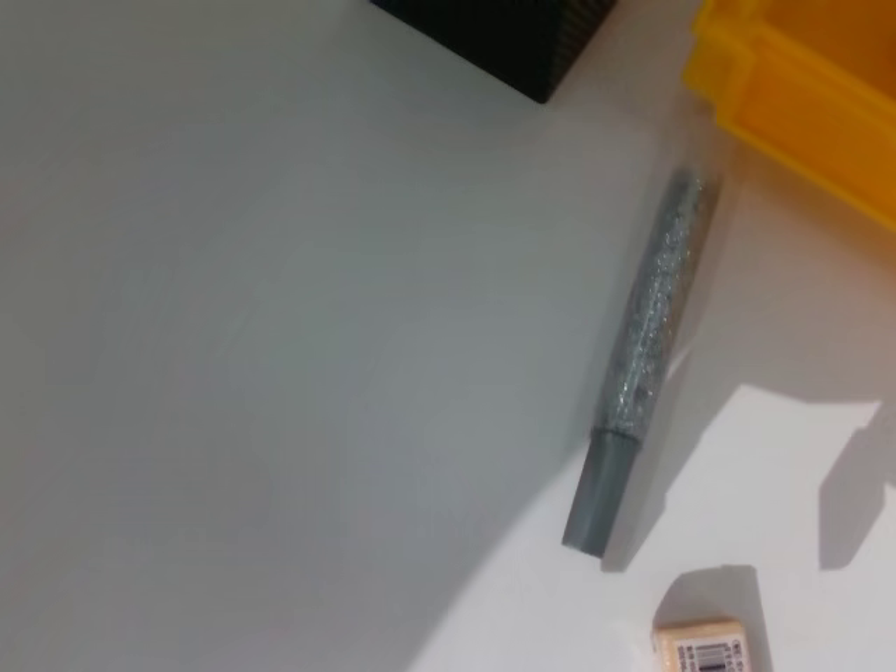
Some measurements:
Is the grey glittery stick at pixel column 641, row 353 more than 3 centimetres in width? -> no
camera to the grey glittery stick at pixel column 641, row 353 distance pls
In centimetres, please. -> Estimated at 23.0 centimetres.
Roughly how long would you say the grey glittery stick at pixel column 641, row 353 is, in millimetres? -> I'd put the grey glittery stick at pixel column 641, row 353 at 114 millimetres.
